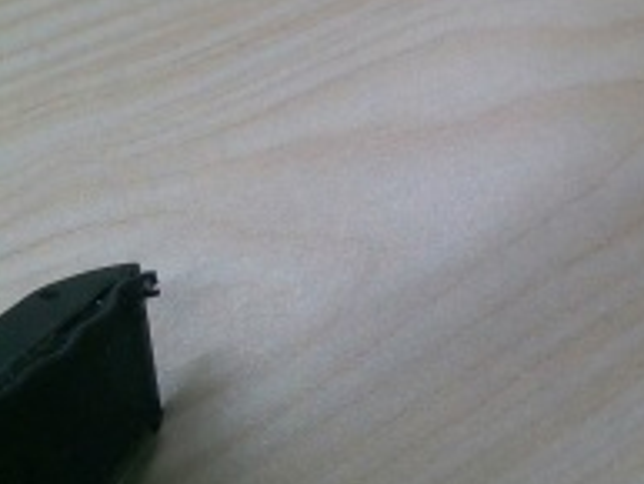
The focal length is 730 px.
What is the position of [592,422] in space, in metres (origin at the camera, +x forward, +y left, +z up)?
(0.096, -0.037, -0.025)

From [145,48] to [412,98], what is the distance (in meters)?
0.049

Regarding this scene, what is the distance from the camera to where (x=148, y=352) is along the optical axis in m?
0.090

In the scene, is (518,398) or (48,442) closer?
(48,442)

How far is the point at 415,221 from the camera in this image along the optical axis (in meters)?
0.114

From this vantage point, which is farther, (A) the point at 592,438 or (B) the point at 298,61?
(B) the point at 298,61

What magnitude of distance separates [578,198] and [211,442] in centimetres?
6.6

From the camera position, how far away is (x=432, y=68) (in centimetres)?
12.6

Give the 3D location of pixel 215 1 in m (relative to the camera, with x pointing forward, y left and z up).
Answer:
(0.140, 0.019, 0.045)

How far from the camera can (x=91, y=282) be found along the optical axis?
0.085 m

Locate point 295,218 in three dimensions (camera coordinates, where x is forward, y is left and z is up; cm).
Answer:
(11.7, 0.4, 0.4)

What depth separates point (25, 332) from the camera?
0.075 metres

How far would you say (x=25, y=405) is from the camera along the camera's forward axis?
6.8 cm

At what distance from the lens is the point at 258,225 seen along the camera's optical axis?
0.117 meters

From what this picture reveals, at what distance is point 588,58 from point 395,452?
7.6 centimetres

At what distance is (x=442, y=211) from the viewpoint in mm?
113

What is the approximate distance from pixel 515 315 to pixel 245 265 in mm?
42

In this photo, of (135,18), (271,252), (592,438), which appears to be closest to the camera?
(592,438)

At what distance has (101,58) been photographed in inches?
5.40

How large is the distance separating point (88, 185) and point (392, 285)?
5.3cm

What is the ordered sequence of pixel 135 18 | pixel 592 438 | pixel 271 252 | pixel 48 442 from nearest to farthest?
1. pixel 48 442
2. pixel 592 438
3. pixel 271 252
4. pixel 135 18

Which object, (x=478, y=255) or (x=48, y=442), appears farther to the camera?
(x=478, y=255)

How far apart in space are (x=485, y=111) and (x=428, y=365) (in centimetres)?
4.5
